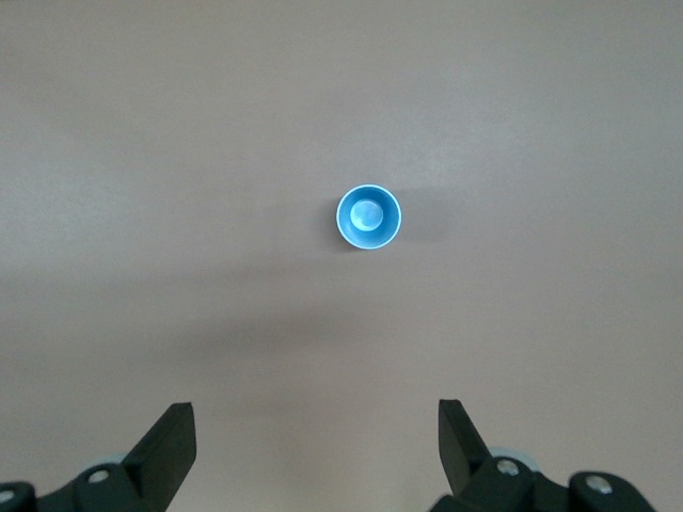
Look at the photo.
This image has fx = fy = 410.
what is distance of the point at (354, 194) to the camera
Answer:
Approx. 56.5 centimetres.
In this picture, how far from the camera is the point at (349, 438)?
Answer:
Approx. 65.3 centimetres.
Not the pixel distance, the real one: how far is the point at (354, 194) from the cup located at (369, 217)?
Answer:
Approx. 4.4 centimetres.
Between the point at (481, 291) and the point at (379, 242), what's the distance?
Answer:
Approx. 18.3 centimetres.
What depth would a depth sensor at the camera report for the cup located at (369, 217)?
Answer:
Approx. 59.1 centimetres.
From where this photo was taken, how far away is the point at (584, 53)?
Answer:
Approx. 56.2 centimetres.
